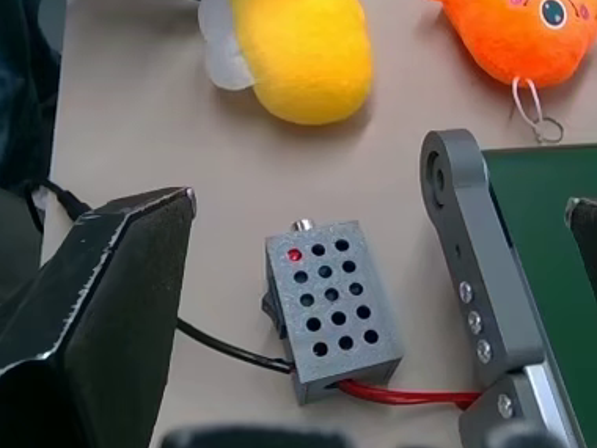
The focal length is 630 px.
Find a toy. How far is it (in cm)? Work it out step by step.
Location: (285, 29)
Edges: (210, 47), (365, 22)
Span in pixels = sqrt((365 - 210)^2 + (47 - 22)^2) = 157 px
Actual span: about 7.8 cm
Distance from the camera = focal length * actual span / span in pixels = 630 * 7.8 / 157 = 31.3 cm
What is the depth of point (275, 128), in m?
0.307
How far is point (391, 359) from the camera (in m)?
0.223
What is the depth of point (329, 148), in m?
0.303
